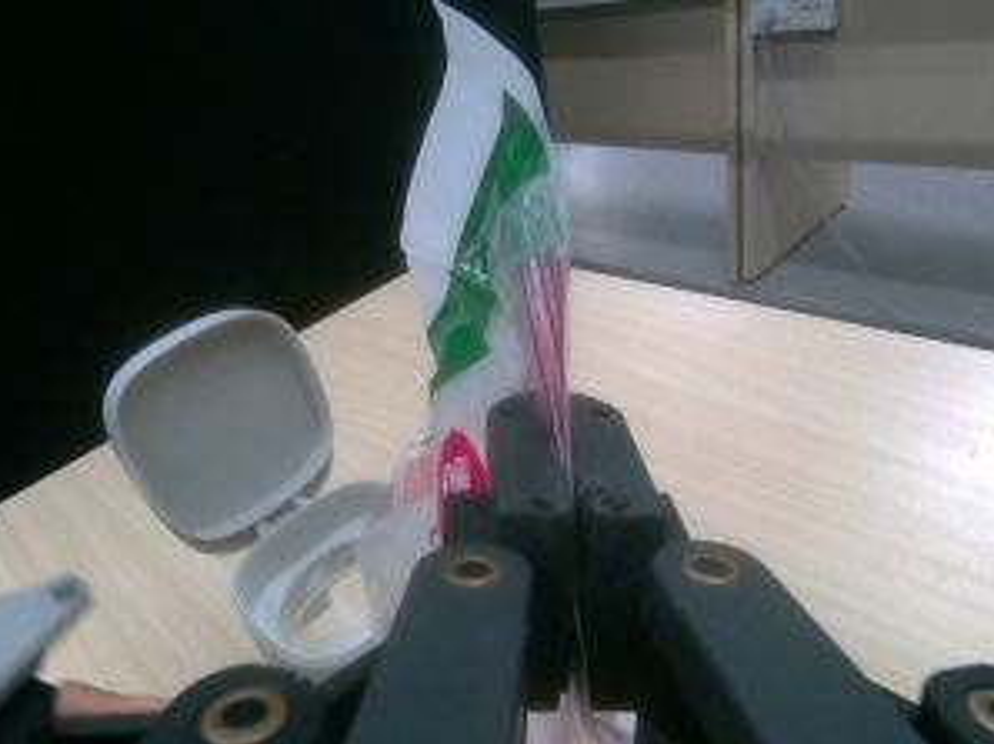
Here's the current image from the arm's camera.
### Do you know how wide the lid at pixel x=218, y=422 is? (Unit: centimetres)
The width across the lid at pixel x=218, y=422 works out to 7.4 centimeters.

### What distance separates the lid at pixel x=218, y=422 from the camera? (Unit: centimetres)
The lid at pixel x=218, y=422 has a depth from the camera of 25.6 centimeters.

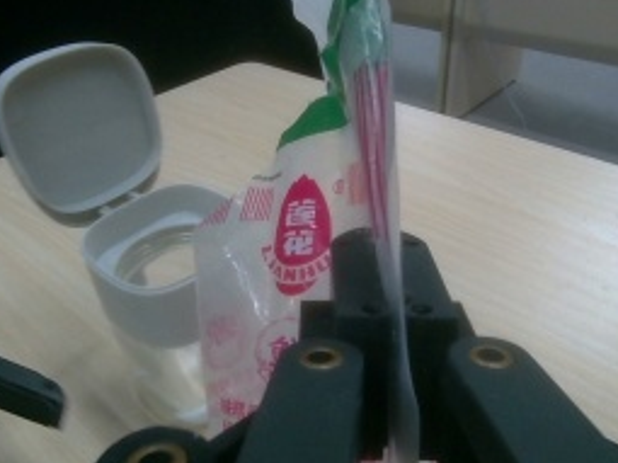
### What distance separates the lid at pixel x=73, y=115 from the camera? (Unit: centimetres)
The lid at pixel x=73, y=115 has a depth from the camera of 24.7 centimeters.

